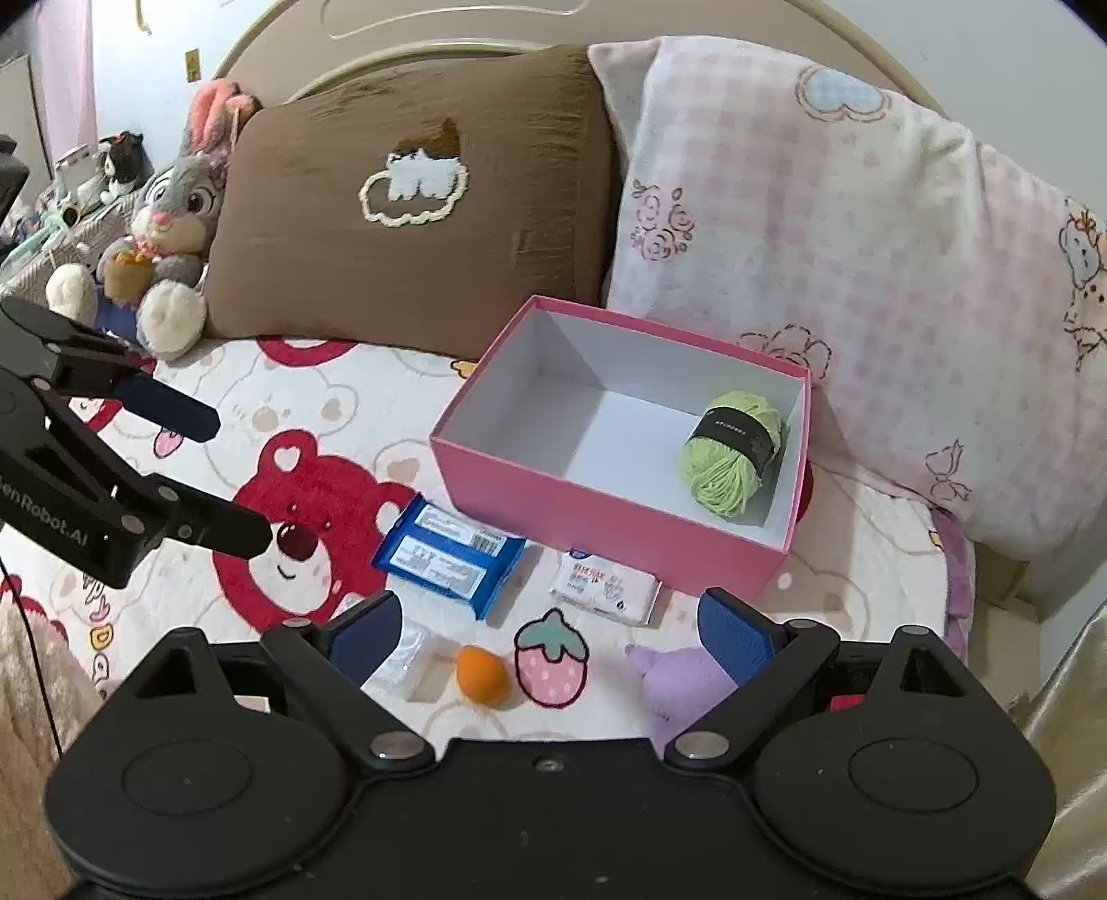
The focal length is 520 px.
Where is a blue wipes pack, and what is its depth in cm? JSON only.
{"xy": [451, 554], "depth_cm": 44.5}
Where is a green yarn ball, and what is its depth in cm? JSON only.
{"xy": [717, 473], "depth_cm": 43.6}
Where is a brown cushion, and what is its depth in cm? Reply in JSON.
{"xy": [302, 264], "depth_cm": 57.1}
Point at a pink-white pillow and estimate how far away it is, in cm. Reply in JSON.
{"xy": [801, 214], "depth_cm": 35.5}
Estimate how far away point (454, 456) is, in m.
0.400
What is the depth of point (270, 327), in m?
0.649
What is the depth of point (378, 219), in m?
0.512
